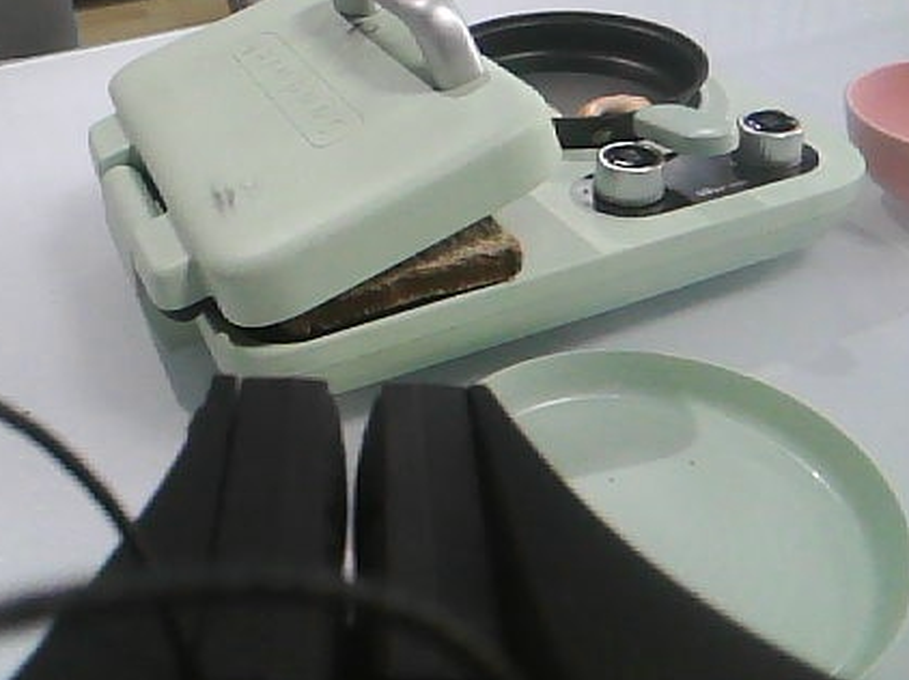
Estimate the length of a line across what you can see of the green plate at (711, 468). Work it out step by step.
Physical size ~ 16.6 cm
Edge pixels: (559, 355), (906, 615)
Size in the image = sqrt((906 - 559)**2 + (615 - 355)**2) = 434 px
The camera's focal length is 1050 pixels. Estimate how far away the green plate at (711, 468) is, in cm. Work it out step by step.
Distance = focal length * physical size / size in the image = 1050 * 16.6 / 434 = 40.2 cm
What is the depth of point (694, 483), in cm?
42.8
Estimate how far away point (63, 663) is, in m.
0.070
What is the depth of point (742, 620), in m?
0.371
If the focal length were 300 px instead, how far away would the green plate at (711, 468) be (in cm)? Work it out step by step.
Distance = focal length * physical size / size in the image = 300 * 16.6 / 434 = 11.5 cm
